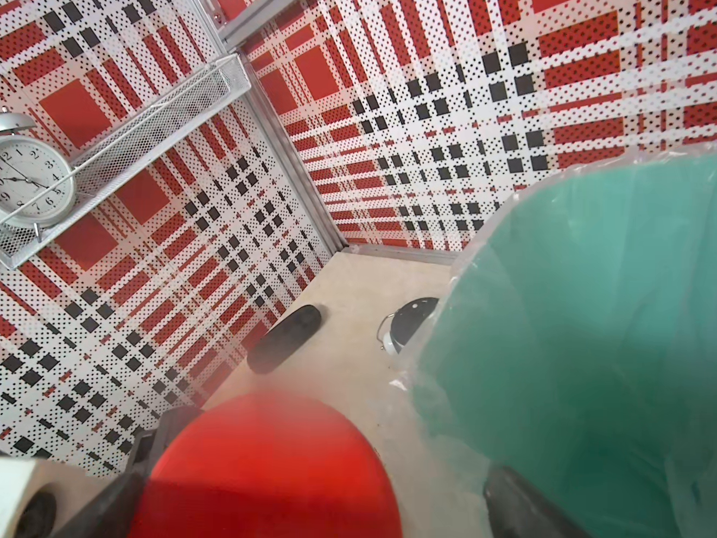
Operator: can u tell if the lid seen at <265, 508> is left or right of gripper
Robot: left
